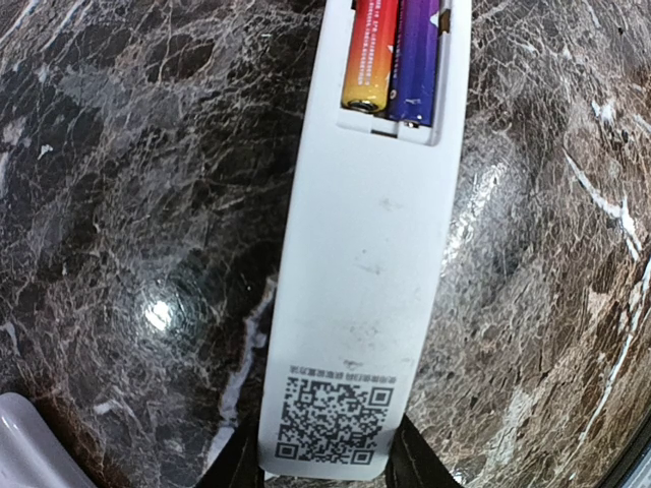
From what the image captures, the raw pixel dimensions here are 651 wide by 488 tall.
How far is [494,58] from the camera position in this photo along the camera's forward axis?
0.09 metres

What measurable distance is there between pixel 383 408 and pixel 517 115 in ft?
0.32

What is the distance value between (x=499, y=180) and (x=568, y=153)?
0.118 feet

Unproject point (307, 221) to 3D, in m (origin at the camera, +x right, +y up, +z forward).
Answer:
(-0.002, 0.005, 0.070)

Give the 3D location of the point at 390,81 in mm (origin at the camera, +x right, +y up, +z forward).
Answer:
(16, 36, 71)

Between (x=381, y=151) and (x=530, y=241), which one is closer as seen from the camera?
(x=381, y=151)

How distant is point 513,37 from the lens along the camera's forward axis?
9.2 centimetres

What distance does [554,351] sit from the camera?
109 millimetres

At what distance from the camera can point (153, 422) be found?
0.09 metres

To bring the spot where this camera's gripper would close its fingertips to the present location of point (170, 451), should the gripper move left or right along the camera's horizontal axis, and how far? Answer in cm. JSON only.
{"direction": "left", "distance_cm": 5.0}

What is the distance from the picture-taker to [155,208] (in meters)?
0.09

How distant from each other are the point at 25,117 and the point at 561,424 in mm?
236

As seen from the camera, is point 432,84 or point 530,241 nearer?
point 432,84

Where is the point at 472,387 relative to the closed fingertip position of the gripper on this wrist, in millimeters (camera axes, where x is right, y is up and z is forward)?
(51, 5, 12)

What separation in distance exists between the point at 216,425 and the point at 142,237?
0.197 feet

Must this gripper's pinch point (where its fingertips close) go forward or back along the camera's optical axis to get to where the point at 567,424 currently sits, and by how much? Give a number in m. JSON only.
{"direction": "forward", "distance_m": 0.024}

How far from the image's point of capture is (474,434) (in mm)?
108

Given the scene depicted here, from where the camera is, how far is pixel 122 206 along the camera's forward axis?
84 millimetres

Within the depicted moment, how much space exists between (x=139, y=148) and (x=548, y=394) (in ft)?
0.55

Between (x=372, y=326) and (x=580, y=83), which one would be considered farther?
(x=580, y=83)

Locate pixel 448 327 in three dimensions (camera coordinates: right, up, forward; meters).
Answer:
(0.040, -0.025, 0.100)

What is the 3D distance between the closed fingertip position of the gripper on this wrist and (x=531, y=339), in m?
0.08

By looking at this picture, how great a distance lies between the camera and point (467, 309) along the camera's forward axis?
0.10 m

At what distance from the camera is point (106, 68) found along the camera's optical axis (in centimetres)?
7.8

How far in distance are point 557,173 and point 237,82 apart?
10.8 centimetres
